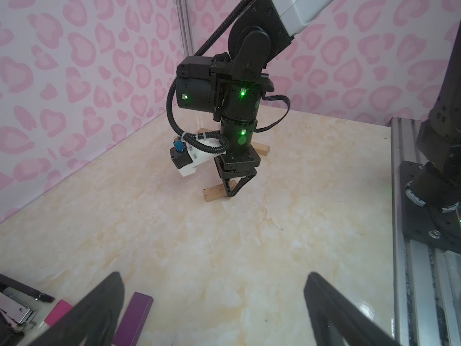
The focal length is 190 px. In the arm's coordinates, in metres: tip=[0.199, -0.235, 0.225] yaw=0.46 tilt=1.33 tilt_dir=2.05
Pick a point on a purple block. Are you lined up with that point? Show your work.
Purple block: at (134, 321)
Spot straight below the gripper: below the picture
Error right in the picture ~ -0.132 m
Error up in the picture ~ 0.038 m
Picture right, in the arm's axes = (cos(yaw), sin(yaw)) = (cos(0.46), sin(0.46)) = (0.896, 0.444)
Picture up, in the arm's axes = (-sin(yaw), cos(yaw)) = (-0.444, 0.896)
Move = error right * picture right + error up * picture up = -0.132 * (0.896, 0.444) + 0.038 * (-0.444, 0.896) = (-0.135, -0.025) m
Goal = tip + move = (0.199, -0.235) + (-0.135, -0.025) = (0.064, -0.260) m
Distance to move = sqrt((-0.135)**2 + (-0.025)**2) = 0.137 m
Lined up (within 0.02 m)? 0.137 >= 0.02, so no
